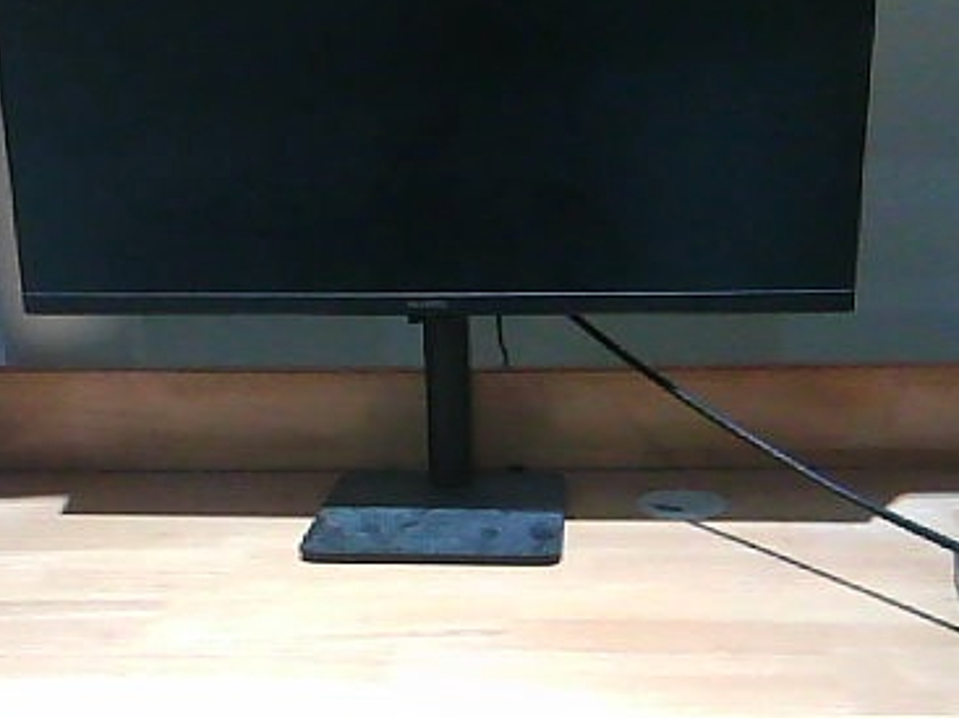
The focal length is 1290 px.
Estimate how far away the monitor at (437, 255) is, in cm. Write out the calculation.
Real size ~ 53.8 cm
Edge pixels: (19, 255), (855, 255)
Apparent size = 855 - 19 = 836 px
Depth = focal length * real size / apparent size = 1290 * 53.8 / 836 = 83.0 cm
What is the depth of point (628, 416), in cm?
102.5
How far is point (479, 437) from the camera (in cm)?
102.5
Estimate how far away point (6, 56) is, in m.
0.81
